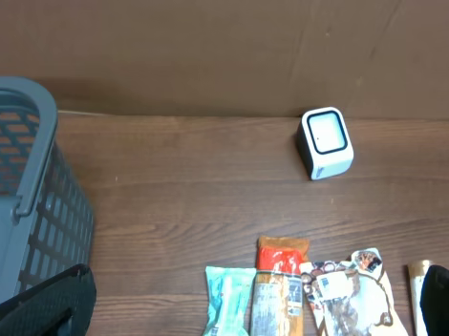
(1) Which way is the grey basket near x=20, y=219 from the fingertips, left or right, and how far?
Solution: left by 23.1 centimetres
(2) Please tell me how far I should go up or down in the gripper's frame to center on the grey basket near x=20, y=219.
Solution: down by 10.2 centimetres
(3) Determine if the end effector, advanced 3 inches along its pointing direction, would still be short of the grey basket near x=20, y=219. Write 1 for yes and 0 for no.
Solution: 1
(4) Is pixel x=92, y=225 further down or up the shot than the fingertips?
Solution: up
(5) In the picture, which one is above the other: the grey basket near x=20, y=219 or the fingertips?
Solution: the grey basket near x=20, y=219
